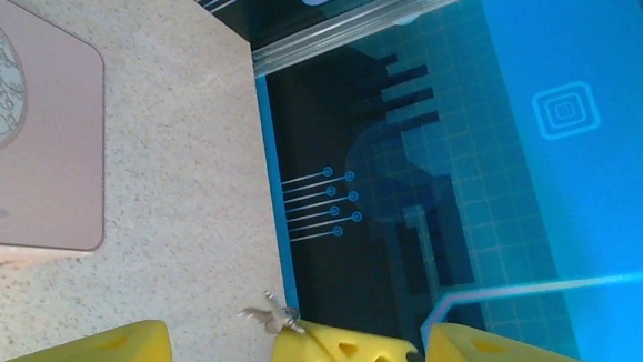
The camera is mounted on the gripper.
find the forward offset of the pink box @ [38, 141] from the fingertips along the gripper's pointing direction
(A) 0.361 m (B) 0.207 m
B

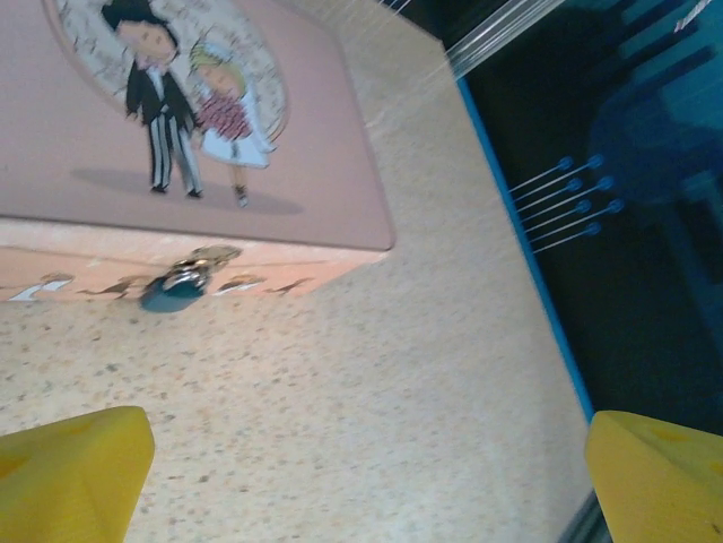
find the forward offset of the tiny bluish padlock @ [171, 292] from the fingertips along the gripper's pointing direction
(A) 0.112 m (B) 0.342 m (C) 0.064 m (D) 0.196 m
A

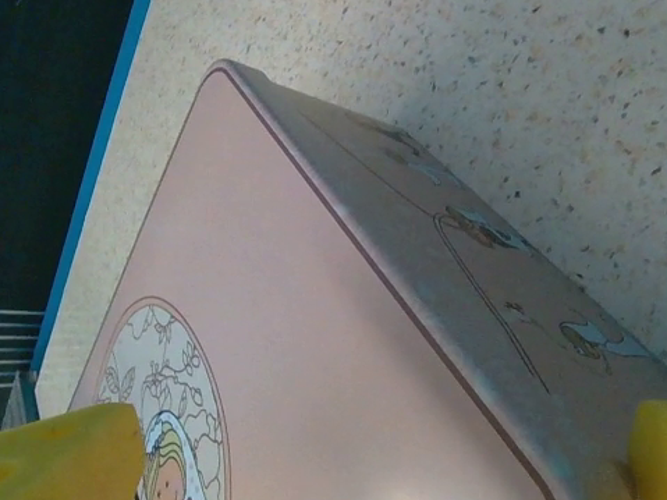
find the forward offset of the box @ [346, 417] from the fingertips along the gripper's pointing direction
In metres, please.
0.016 m

